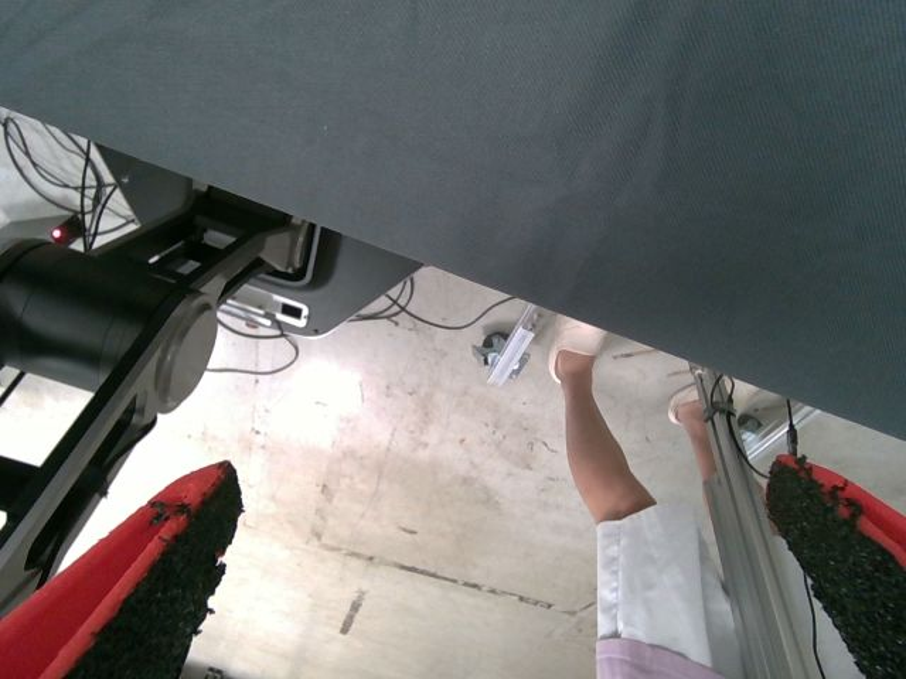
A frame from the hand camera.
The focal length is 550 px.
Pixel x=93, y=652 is seventeen centimetres above the table.
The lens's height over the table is nineteen centimetres.
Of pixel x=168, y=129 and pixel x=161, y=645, pixel x=161, y=645 is higher.
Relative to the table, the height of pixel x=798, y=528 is fourteen centimetres.
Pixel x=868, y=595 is fifteen centimetres above the table.
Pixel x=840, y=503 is fourteen centimetres above the table.
